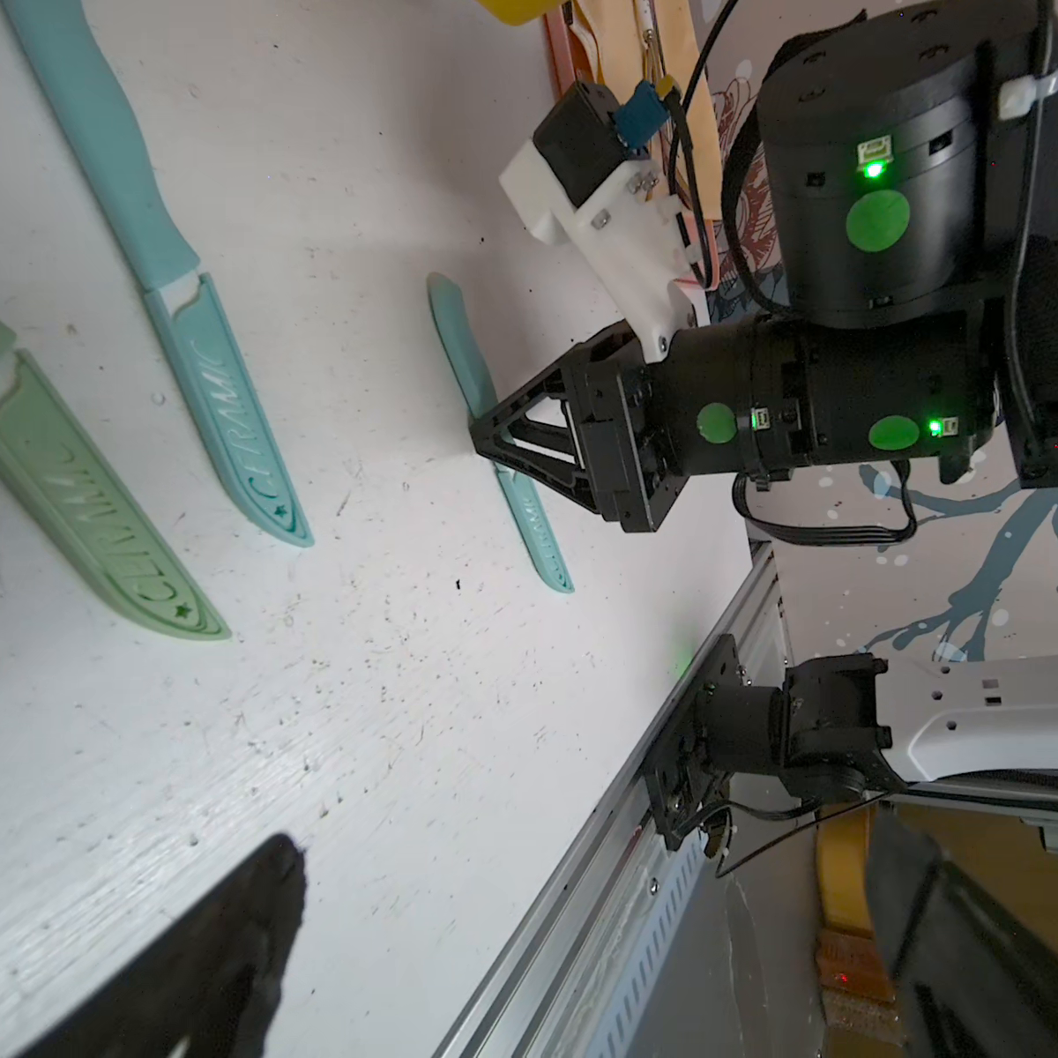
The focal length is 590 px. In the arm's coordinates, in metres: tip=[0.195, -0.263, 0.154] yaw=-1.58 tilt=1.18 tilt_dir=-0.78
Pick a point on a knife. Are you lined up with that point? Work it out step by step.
Knife: at (78, 82)
Going straight down, the gripper lands at: (150, 783)
Error right in the picture ≈ -0.052 m
Error up in the picture ≈ 0.175 m
Picture right, in the arm's axes = (cos(yaw), sin(yaw)) = (cos(-1.58), sin(-1.58)) = (-0.009, -1.000)
Picture up, in the arm's axes = (-sin(yaw), cos(yaw)) = (1.000, -0.009)
Move = error right · picture right + error up · picture up = -0.052 · (-0.009, -1.000) + 0.175 · (1.000, -0.009) = (0.175, 0.050) m
Target = tip + move = (0.195, -0.263) + (0.175, 0.050) = (0.370, -0.213) m
Length of the move = √(0.175² + 0.050²) = 0.182 m
Lined up (within 0.02 m)? 0.182 ≥ 0.02, so no
